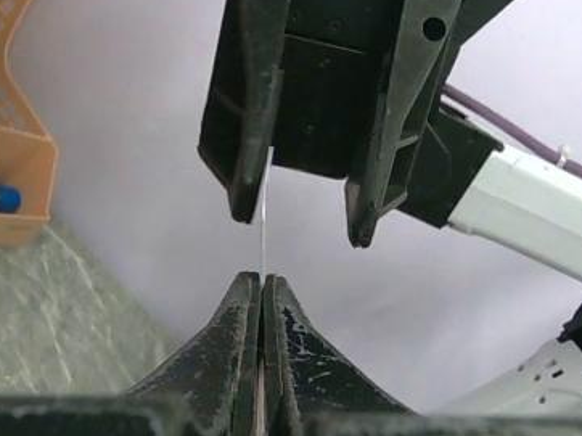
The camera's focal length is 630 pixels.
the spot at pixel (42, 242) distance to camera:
25.3 in
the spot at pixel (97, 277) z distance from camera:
26.9 in
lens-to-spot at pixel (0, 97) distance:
24.3 in
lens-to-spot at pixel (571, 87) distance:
25.4 in
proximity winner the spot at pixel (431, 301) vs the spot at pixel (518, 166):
the spot at pixel (518, 166)
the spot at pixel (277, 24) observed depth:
7.9 in
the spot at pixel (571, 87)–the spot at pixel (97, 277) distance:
21.1 in
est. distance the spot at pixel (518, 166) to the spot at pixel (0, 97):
19.8 in
